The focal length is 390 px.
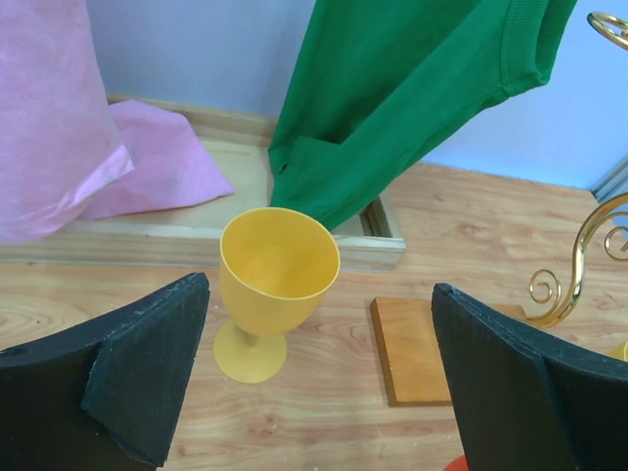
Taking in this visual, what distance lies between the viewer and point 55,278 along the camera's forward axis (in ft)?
1.264

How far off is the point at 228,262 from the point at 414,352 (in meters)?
0.237

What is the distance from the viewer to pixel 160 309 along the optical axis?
4.29 inches

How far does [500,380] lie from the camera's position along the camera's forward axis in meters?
0.091

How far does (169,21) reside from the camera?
50.0 cm

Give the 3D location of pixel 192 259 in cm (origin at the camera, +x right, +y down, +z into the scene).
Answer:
(-13.1, 2.6, 42.2)

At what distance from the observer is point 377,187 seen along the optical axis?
390 mm

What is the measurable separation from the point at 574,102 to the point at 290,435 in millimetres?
701

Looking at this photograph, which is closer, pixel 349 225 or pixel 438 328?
pixel 438 328

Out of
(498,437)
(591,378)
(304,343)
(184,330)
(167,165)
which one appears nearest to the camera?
(591,378)

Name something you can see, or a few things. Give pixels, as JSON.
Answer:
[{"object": "yellow glass", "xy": [280, 271]}]

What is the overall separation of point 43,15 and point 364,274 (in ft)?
1.297

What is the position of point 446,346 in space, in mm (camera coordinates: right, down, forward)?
(45, 38, 131)

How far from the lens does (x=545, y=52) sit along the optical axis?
0.930ft

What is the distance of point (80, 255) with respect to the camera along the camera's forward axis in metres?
0.394

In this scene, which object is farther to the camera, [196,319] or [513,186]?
[513,186]

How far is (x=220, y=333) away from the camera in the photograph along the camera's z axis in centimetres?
39.2
